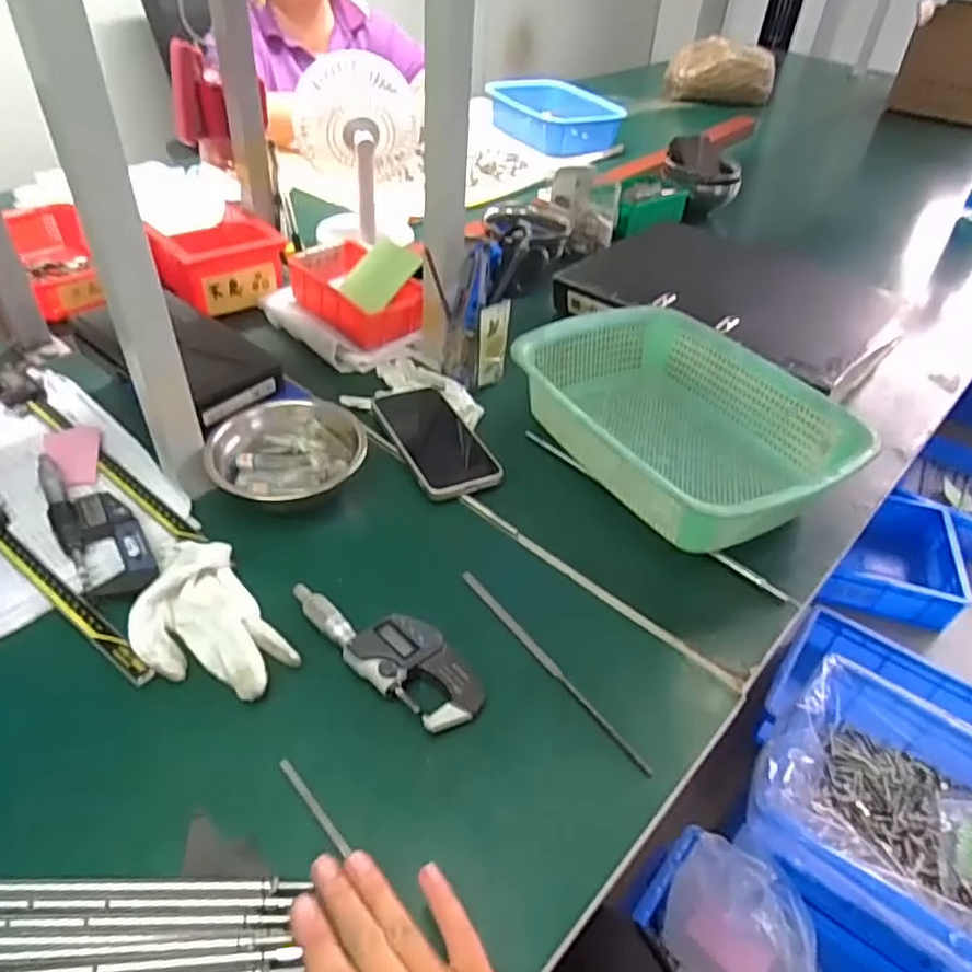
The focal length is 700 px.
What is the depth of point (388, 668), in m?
0.48
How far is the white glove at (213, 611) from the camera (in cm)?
50.0
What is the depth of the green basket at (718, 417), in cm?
65.2
